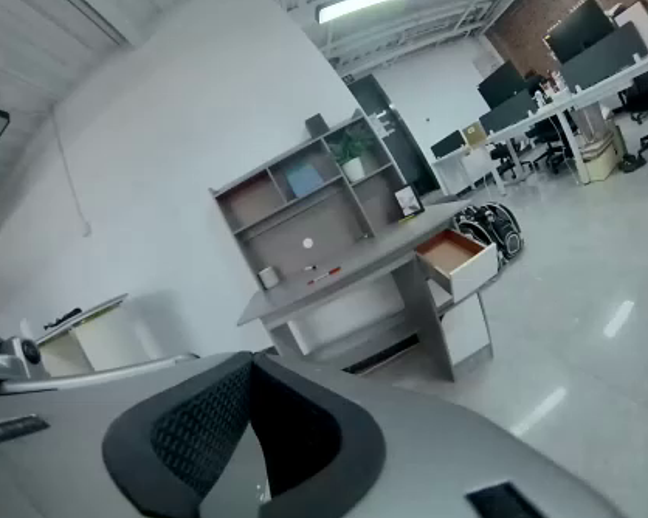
the surface at (x=363, y=179) vs the surface at (x=427, y=123) nearer: the surface at (x=363, y=179)
sensor-to-surface at (x=416, y=248) distance: 0.92 m
depth reading for the surface at (x=186, y=318): 1.22 m
Euclidean the surface at (x=416, y=248)–the surface at (x=363, y=179): 0.41 m
the surface at (x=292, y=248) or the surface at (x=375, y=72) nearer camera: the surface at (x=292, y=248)
d(the surface at (x=251, y=180), the surface at (x=375, y=72)): 4.03 m
the surface at (x=251, y=180) distance from lens: 1.09 m
